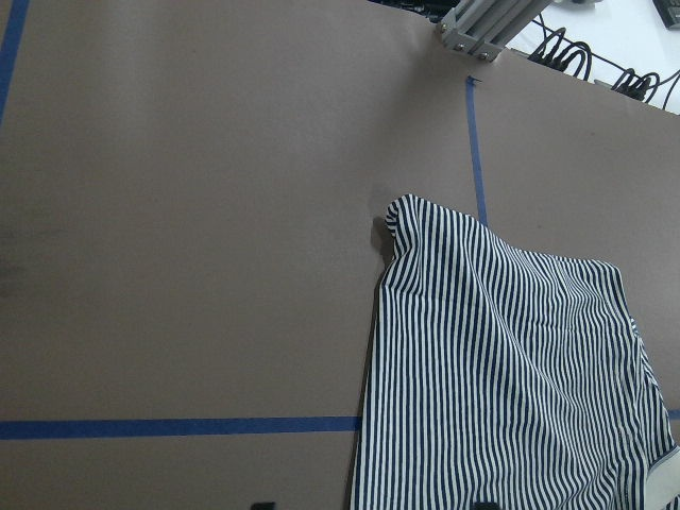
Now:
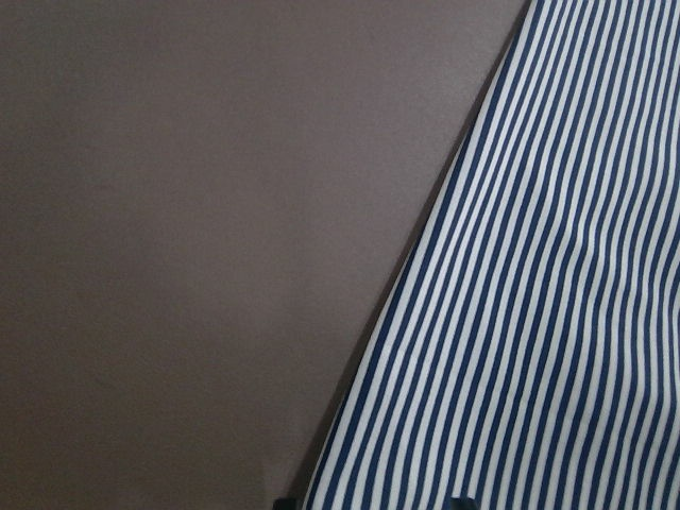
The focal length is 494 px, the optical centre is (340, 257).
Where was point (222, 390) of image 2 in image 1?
out of view
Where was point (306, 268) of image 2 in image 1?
out of view
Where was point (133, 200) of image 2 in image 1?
out of view
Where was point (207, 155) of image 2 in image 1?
out of view
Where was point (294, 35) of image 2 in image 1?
out of view
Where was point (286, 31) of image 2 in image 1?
out of view
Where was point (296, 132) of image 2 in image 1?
out of view
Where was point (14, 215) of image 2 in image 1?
out of view
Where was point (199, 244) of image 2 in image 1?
out of view
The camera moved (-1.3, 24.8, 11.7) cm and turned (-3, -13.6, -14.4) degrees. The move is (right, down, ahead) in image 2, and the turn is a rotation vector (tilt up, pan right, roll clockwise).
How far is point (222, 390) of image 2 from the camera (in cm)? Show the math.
Match in image 1: out of view, so can't triangulate
Estimated depth ≈ 17.8 cm
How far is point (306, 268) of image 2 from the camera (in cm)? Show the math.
Match in image 1: out of view, so can't triangulate
Estimated depth ≈ 19.3 cm
